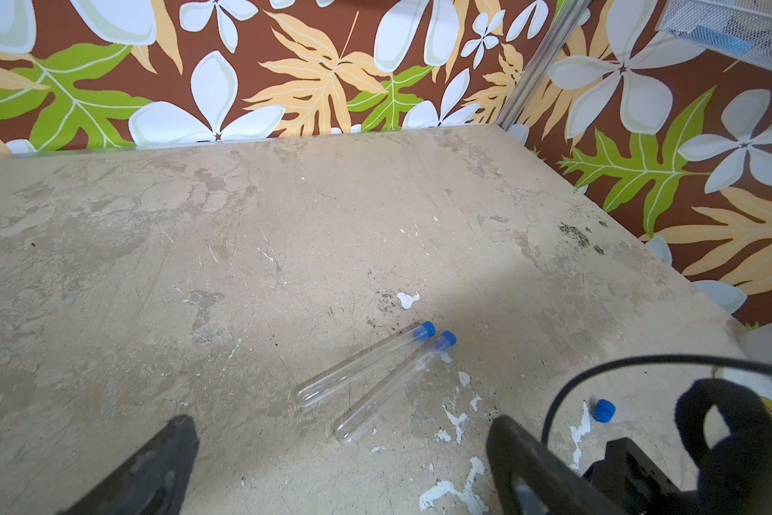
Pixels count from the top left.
Query: Compute the distance along the gripper's forward axis from the finger tips to the blue stopper @ (604,411). Use centimetres. No need to be exact. Spell it out.
Result: Fifteen centimetres
Query: I'm aiming for the blue stopper @ (604,411): left or right from here?
Result: Right
Query: Which way, and how far, should the hand shift sideways to be centered on the test tube @ (408,340) in centimetres? No need to be exact. Spell it out.
Result: Seven centimetres right
Query: How far forward until the jaws are level with the test tube @ (408,340) in centimetres? No need to be exact. Spell it out.
Result: Nineteen centimetres
